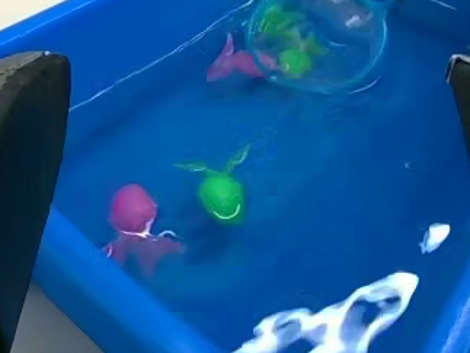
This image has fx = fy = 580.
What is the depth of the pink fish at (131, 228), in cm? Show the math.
Physical size ≈ 3.0 cm
Edge pixels: (111, 202), (157, 263)
Size in the image = sqrt((157 - 111)^2 + (263 - 202)^2) = 76 px
Distance = focal length * physical size / size in the image = 580 * 3.0 / 76 = 22.9 cm
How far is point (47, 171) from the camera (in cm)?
8.6
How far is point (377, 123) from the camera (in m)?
0.272
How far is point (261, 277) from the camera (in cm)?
20.4
